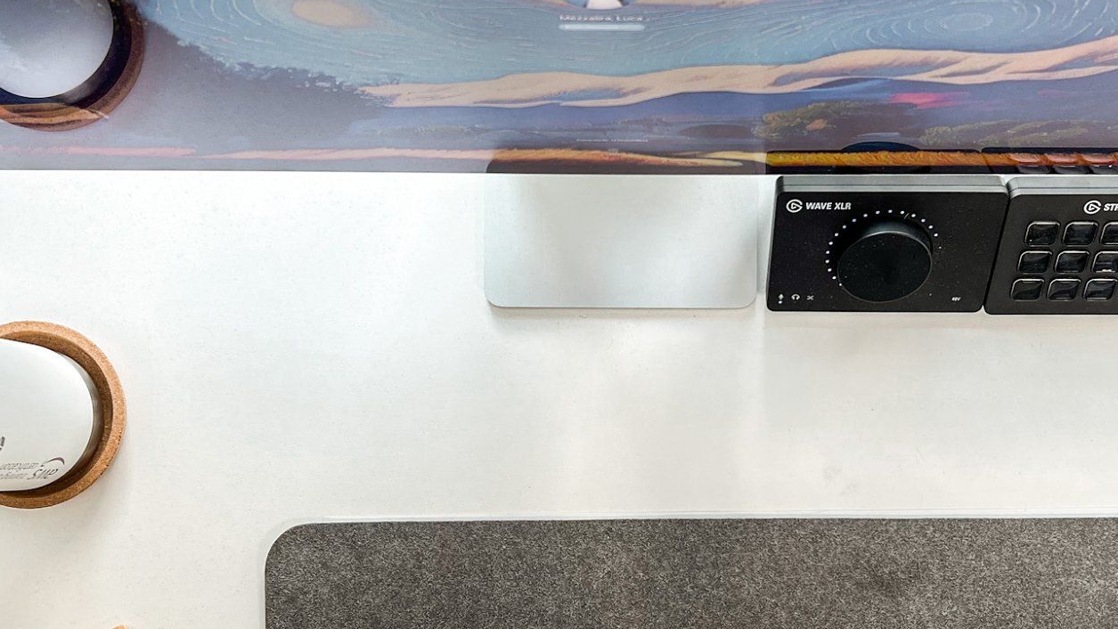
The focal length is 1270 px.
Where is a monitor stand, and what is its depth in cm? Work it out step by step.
Pixel: (624, 238)
Endpoints: (482, 241), (763, 238)
Span in the image = sqrt((763 - 482)^2 + (241 - 238)^2) = 281 px
Real span ≈ 15.8 cm
Depth = focal length * real span / span in the image = 1270 * 15.8 / 281 = 71.4 cm
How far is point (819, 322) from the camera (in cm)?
72.8
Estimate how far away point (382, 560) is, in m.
0.714
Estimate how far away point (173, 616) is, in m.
0.715
